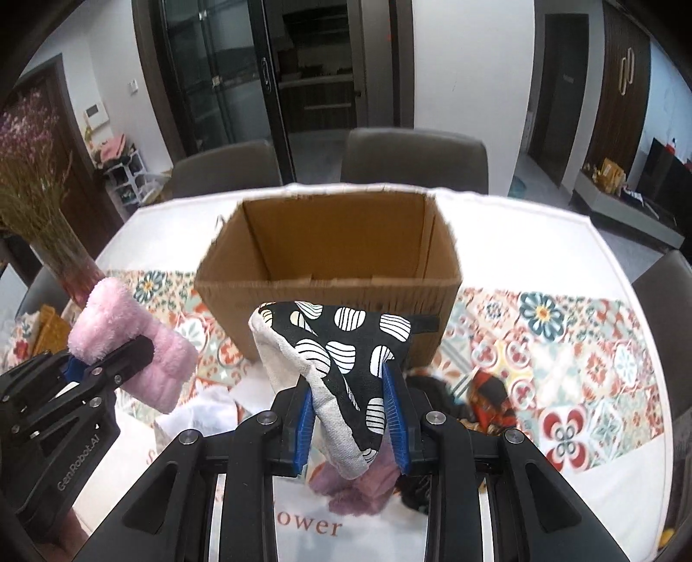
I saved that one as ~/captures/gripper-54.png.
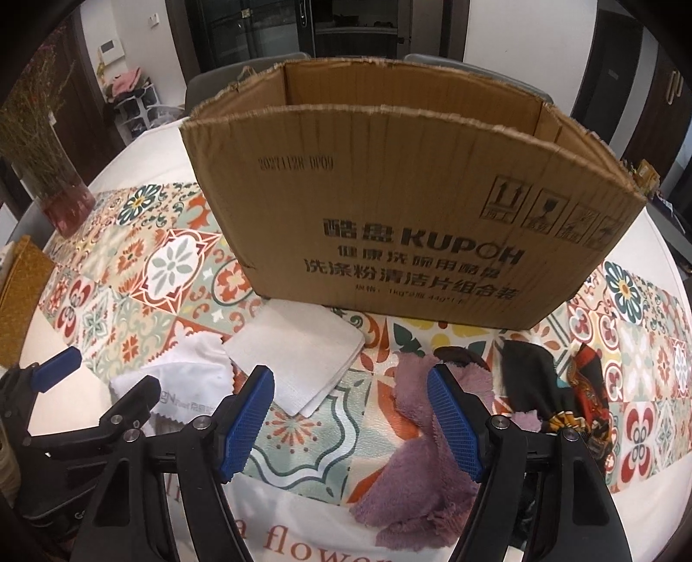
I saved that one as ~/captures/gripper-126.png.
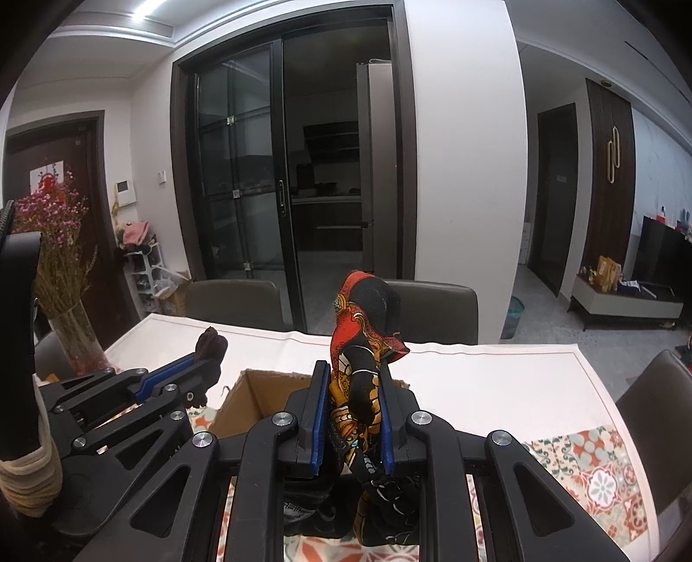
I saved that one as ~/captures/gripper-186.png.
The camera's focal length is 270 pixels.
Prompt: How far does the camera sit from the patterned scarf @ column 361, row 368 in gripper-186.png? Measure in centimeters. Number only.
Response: 10.2

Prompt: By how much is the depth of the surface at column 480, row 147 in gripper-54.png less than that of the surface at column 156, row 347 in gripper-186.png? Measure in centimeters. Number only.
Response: 11.7

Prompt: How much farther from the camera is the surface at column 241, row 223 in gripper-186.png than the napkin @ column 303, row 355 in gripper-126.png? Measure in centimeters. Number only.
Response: 141.5

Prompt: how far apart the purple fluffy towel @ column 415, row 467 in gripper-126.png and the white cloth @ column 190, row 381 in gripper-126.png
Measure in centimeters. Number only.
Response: 16.9

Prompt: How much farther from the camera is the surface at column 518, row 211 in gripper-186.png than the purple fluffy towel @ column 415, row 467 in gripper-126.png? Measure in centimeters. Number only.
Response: 100.5

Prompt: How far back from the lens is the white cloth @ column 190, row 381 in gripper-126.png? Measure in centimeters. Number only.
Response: 16.8

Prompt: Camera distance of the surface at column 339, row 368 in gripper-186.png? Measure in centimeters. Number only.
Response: 10.7

